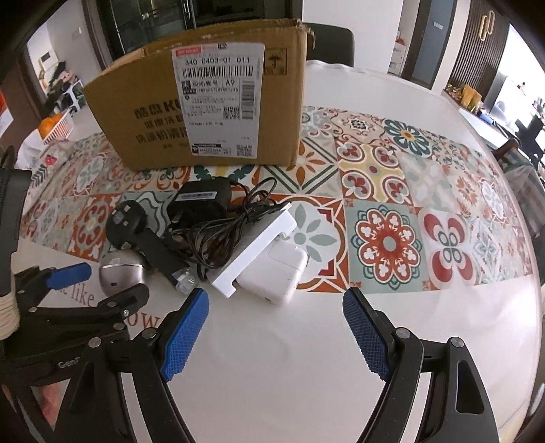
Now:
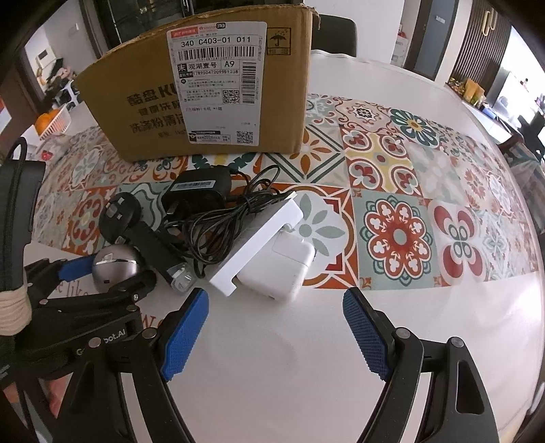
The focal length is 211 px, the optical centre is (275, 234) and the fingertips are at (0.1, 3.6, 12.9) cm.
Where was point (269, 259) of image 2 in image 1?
[266, 265]
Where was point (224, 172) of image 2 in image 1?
[224, 183]
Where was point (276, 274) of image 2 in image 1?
[272, 278]
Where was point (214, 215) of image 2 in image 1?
[216, 224]
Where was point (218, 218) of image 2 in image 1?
[220, 227]
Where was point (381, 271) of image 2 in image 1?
[370, 276]
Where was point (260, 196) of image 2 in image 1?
[258, 207]
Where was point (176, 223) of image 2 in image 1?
[181, 231]
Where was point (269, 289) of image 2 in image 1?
[266, 291]
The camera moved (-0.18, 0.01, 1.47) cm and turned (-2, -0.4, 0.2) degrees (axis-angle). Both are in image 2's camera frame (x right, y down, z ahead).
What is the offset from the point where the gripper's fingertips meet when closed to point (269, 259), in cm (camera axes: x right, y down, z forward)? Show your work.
In image 1: (266, 265)
Lens distortion: small
With the camera's turn undone = (266, 265) rotated by (2, 0.4, -0.2) degrees = (268, 258)
Parallax in x = 268 - 269 = -1 px, too small to triangulate
Estimated depth ≈ 13.7 cm
Right of the camera = (x - centre x) · depth / focal length = (269 - 275) · 13.7 / 211 = -0.4 cm
Down from the camera = (y - centre y) · depth / focal length = (259 - 234) · 13.7 / 211 = 1.6 cm
From the fingertips = (right, down, depth) - fingertips = (-0.4, 1.6, 13.7) - (0.1, 3.6, 12.9) = (-0.5, -2.0, 0.8) cm
Between the fingers? maybe
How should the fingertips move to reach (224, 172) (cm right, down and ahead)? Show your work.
In image 1: (224, 183)
Lens distortion: small
With the camera's turn undone = (224, 183) rotated by (2, 0.4, -0.2) degrees = (225, 175)
Parallax in y = 175 - 172 = 3 px, too small to triangulate
Estimated depth ≈ 17.3 cm
Right of the camera ≈ -4.4 cm
Down from the camera ≈ -5.4 cm
From the fingertips = (right, down, depth) - fingertips = (-4.4, -5.4, 17.3) - (0.1, 3.6, 12.9) = (-4.5, -9.0, 4.4) cm
Between the fingers? no
